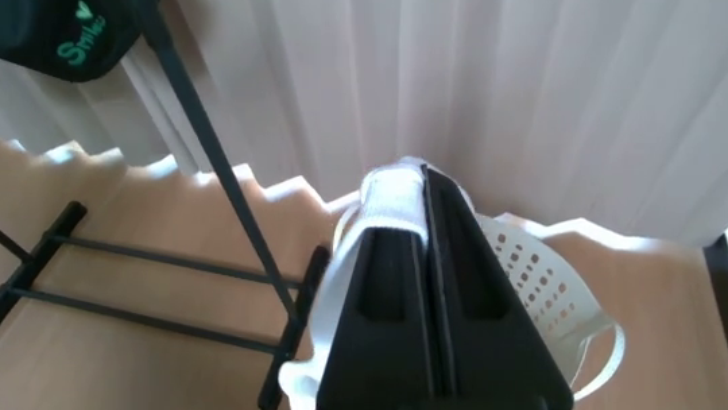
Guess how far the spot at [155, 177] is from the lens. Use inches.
53.5 in.
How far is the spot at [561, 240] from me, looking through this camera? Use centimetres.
112.2 cm.
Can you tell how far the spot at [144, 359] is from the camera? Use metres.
1.013 m.
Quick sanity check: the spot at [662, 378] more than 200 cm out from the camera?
No.
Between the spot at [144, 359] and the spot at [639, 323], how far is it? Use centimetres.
112.8 cm.
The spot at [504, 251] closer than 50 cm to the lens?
No.
